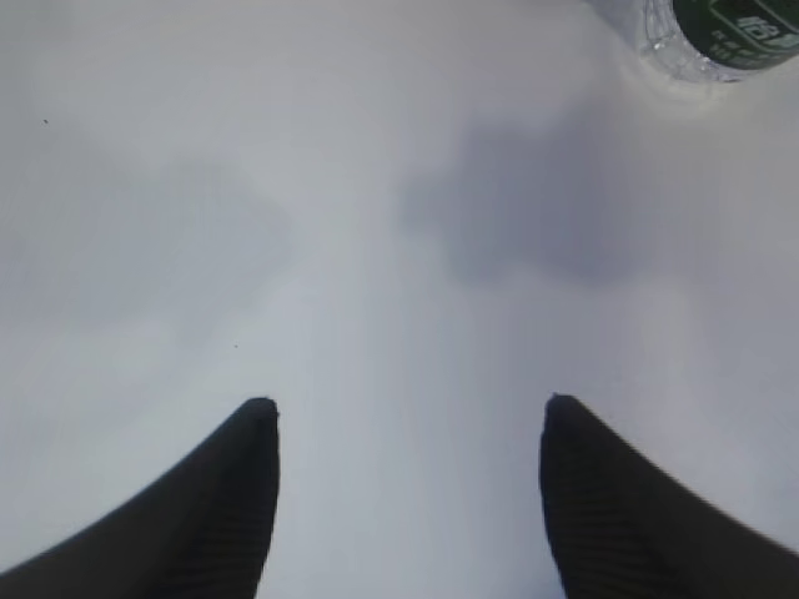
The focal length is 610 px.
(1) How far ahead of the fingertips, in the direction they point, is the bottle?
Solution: 5.5 inches
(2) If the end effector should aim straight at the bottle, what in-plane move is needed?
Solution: 4.2 inches to the right, 2.9 inches up
